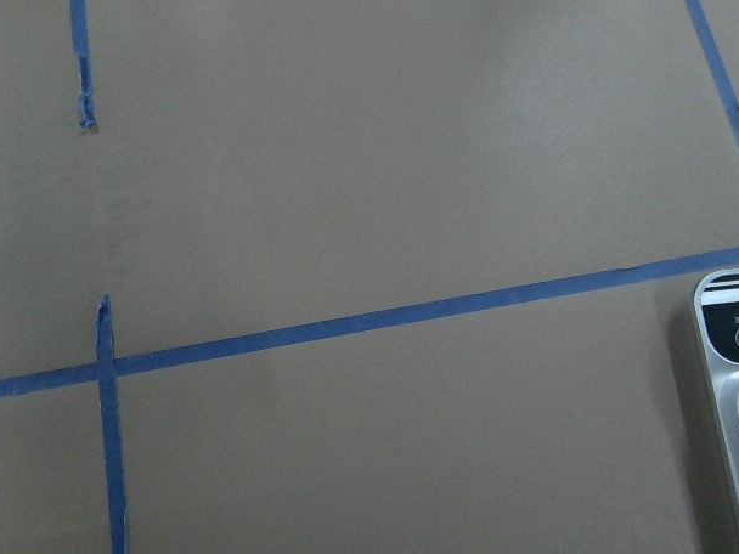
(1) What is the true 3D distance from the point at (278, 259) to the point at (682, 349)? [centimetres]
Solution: 23.8 centimetres
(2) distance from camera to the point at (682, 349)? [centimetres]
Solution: 32.1 centimetres
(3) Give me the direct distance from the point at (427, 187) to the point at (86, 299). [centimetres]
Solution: 21.0 centimetres
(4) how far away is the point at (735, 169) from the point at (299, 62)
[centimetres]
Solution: 27.9 centimetres
